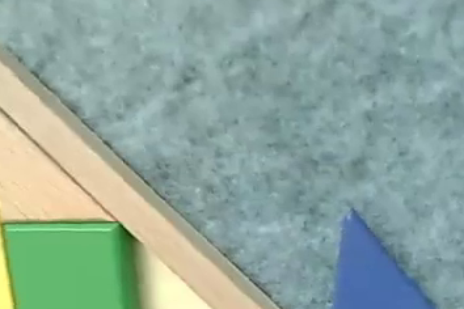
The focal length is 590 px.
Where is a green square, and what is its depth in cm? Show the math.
Location: (74, 269)
Endpoints: (12, 283), (136, 283)
Size in pixels = 136 - 12 = 124 px
Actual size ≈ 3.7 cm
Depth = focal length * actual size / size in pixels = 590 * 3.7 / 124 = 17.6 cm
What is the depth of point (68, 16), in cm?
15.6
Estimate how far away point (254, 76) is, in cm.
14.9
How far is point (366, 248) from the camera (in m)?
0.144
